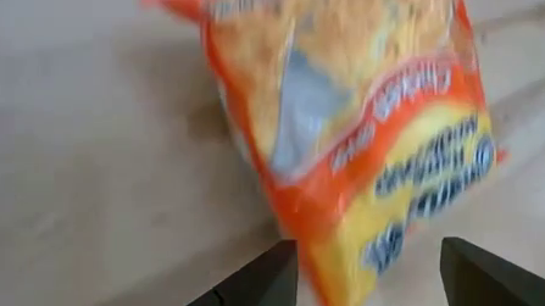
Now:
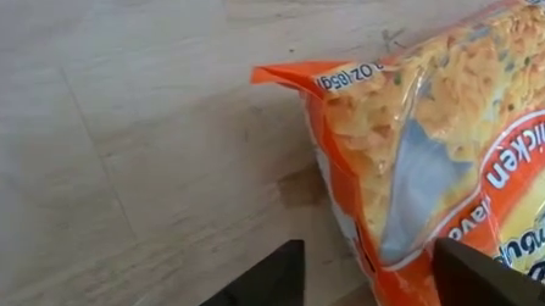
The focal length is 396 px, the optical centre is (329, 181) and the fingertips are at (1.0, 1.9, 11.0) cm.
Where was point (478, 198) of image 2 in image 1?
[363, 125]
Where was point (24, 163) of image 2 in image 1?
out of view
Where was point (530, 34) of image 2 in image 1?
out of view
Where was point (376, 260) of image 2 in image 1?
[267, 174]
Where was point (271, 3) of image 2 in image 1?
out of view
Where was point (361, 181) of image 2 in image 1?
[248, 98]
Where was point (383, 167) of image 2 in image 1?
[268, 87]
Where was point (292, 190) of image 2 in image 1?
[200, 126]
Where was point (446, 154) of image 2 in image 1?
[330, 83]
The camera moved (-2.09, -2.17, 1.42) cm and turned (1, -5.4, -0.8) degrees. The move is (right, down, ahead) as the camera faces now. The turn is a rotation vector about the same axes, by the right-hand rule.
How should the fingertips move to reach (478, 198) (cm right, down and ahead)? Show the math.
Same point in image 1: (363, 125)
Lens distortion: small
Corrected for the turn = (363, 125) rotated by (-1, 5.4, 0.8) degrees = (402, 132)
Shift in x = 402 - 478 = -76 px
Pixels from centre = 402 - 329 = 73 px
Depth = (focal length * move right - pixels from centre * move ahead) / shift = (396 * (-2.09) - 73 * 1.42) / (-76) = (-827.64 - 103.66) / (-76) = -931.3 / (-76) = 12.3 cm
Right of the camera = (x - centre x) * depth / focal length = (478 - 329) * 12.3 / 396 = 4.6 cm
Down from the camera = (y - centre y) * depth / focal length = (198 - 181) * 12.3 / 396 = 0.5 cm
From the fingertips = (right, down, depth) - fingertips = (4.6, 0.5, 12.3) - (1.0, 1.9, 11.0) = (3.6, -1.4, 1.3) cm
Would the fingertips close on that exact spot? no
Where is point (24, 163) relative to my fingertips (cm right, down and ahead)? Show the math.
Same point in image 1: out of view, so can't triangulate
Estimated depth ≈ 9.7 cm
Right of the camera ≈ -7.6 cm
Down from the camera ≈ -0.4 cm
From the fingertips = (right, down, depth) - fingertips = (-7.6, -0.4, 9.7) - (1.0, 1.9, 11.0) = (-8.6, -2.3, -1.3) cm
Would the fingertips close on that exact spot? no
